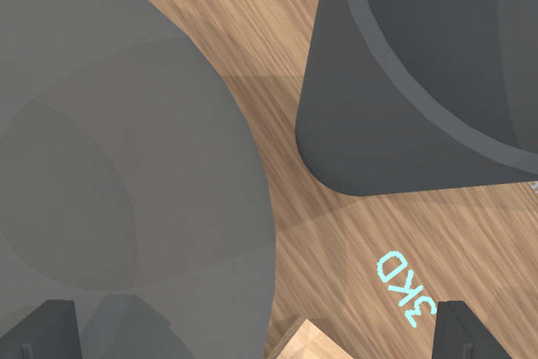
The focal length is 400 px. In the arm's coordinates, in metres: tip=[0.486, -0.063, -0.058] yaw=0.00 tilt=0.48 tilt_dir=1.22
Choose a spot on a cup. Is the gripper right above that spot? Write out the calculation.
Cup: pixel (477, 75)
Where the gripper would land: (253, 321)
Offset right in the image ≈ 0.061 m
Offset up in the image ≈ 0.074 m
Image right, in the arm's axes = (cos(yaw), sin(yaw)) = (cos(0.00), sin(0.00)) = (1.000, 0.000)
Image up, in the arm's axes = (-sin(yaw), cos(yaw)) = (0.000, 1.000)
Move = offset right × image right + offset up × image up = 0.061 × (1.000, 0.000) + 0.074 × (0.000, 1.000) = (0.061, 0.074) m
Goal = tip + move = (0.486, -0.063) + (0.061, 0.074) = (0.547, 0.011) m
Distance to move = √(0.061² + 0.074²) = 0.096 m
Lined up (within 0.02 m)? 0.096 ≥ 0.02, so no
